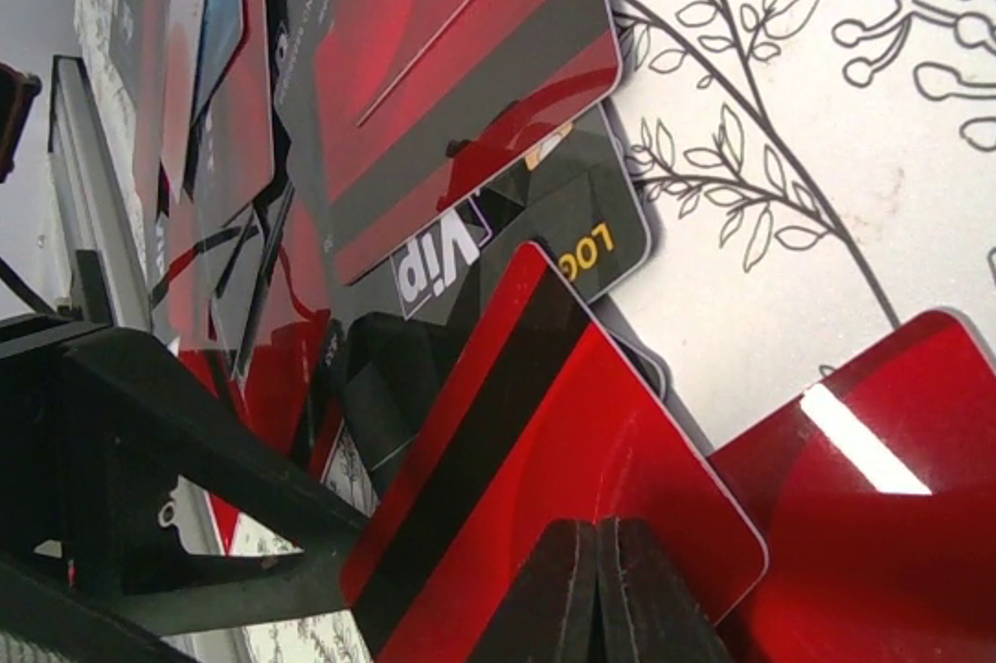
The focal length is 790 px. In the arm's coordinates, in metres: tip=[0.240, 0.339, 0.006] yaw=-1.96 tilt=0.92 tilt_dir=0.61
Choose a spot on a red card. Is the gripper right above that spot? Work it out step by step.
Red card: at (550, 443)
Spot straight below the gripper: (635, 553)
Error right in the picture ≈ -0.016 m
Error up in the picture ≈ 0.012 m
Picture right, in the arm's axes = (cos(yaw), sin(yaw)) = (cos(-1.96), sin(-1.96)) = (-0.379, -0.925)
Picture up, in the arm's axes = (-sin(yaw), cos(yaw)) = (0.925, -0.379)
Move = error right × picture right + error up × picture up = -0.016 × (-0.379, -0.925) + 0.012 × (0.925, -0.379) = (0.017, 0.010) m
Goal = tip + move = (0.240, 0.339) + (0.017, 0.010) = (0.257, 0.349) m
Distance to move = √(0.017² + 0.010²) = 0.01972 m
Lined up (within 0.02 m)? 0.01972 < 0.02, so yes
